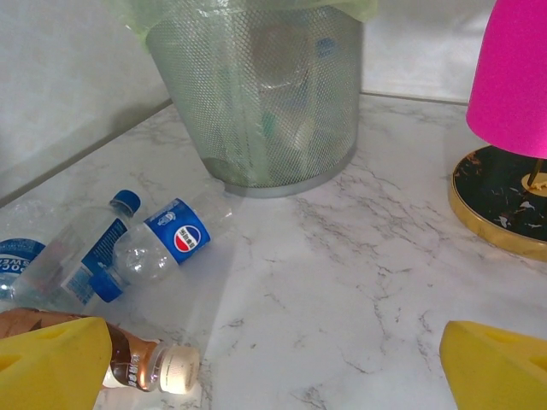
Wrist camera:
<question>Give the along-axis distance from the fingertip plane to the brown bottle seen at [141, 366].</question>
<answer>98 millimeters</answer>
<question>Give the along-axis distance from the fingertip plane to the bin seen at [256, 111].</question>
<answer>264 millimeters</answer>
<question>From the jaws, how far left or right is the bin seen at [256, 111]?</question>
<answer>19 millimeters to the left</answer>
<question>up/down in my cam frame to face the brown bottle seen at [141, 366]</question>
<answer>down</answer>
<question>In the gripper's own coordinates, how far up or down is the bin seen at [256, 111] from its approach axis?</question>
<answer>21 millimeters up</answer>
